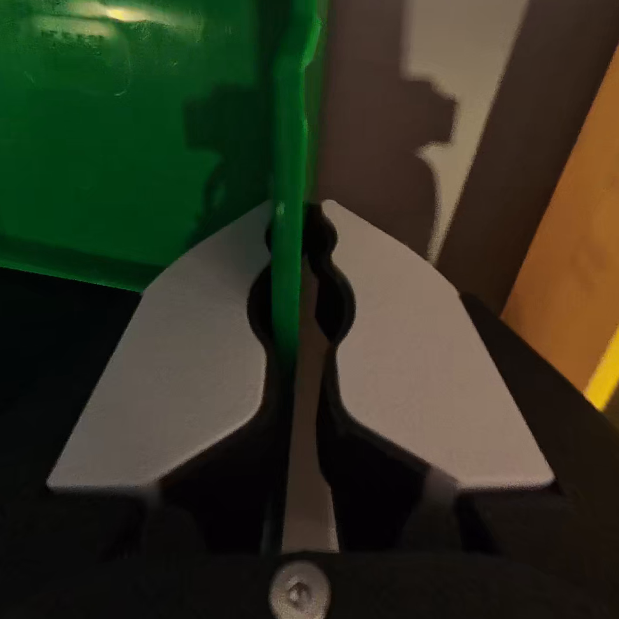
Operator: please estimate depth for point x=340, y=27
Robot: About 168 mm
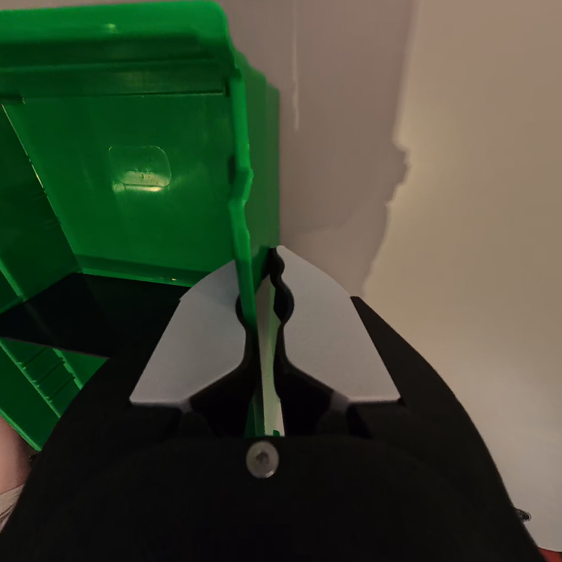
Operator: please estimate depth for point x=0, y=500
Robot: About 452 mm
